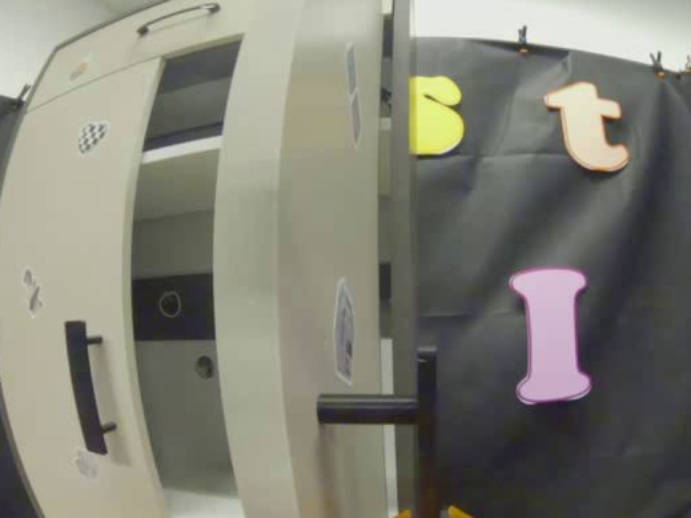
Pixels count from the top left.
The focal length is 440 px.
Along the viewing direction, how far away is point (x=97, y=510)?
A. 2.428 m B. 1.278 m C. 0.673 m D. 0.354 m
D.
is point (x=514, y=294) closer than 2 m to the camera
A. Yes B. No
A.
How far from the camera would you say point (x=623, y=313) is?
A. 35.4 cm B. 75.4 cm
B.
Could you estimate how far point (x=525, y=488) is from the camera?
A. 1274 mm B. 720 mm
B.
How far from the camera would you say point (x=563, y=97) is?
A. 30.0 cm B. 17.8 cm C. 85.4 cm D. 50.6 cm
C.
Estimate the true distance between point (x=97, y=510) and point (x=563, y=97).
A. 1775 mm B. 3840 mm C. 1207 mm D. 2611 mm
C.
